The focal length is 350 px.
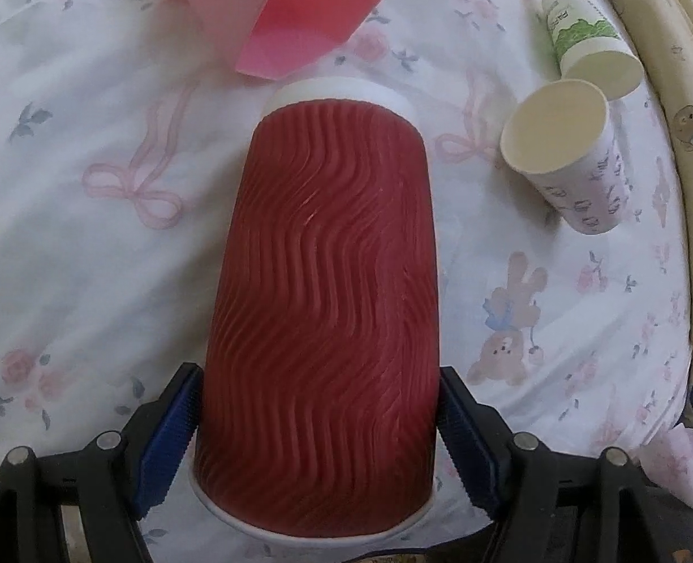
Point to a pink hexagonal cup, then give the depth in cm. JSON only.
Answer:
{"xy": [269, 1], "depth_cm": 7.5}

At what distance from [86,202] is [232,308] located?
8.4 cm

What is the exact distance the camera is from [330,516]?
0.225 ft

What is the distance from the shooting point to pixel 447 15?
0.512ft

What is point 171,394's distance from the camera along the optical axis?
0.271 feet

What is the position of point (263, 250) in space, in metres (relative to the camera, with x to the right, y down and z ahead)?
(-0.021, -0.008, 0.086)

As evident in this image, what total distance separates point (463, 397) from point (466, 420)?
1.0cm

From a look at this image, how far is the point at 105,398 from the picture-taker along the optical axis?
4.45 inches

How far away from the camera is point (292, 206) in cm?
8.6

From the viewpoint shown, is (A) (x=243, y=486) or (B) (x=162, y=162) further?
(B) (x=162, y=162)

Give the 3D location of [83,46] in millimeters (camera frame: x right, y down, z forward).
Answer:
(-114, -106, 94)

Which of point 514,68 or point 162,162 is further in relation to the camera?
point 514,68

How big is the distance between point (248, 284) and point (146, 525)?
5.50 inches

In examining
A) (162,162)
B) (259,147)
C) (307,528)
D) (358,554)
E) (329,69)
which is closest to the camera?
(307,528)

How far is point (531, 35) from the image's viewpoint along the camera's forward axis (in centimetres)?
18.0

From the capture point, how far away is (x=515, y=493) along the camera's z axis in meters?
0.056

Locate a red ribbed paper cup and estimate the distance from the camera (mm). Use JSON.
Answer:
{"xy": [326, 301], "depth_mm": 80}

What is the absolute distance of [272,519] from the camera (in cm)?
6.7
